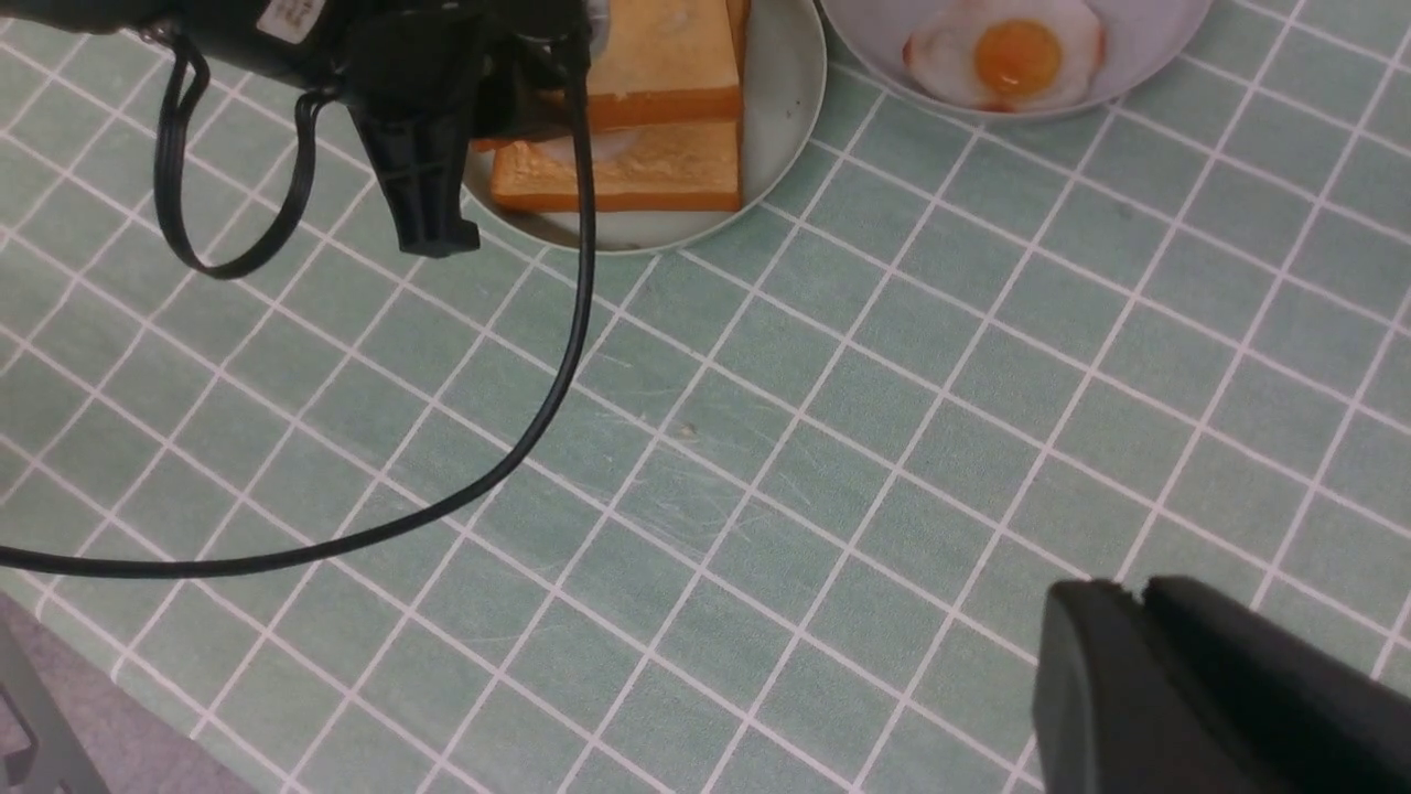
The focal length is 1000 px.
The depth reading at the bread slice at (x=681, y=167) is 45.5 cm.
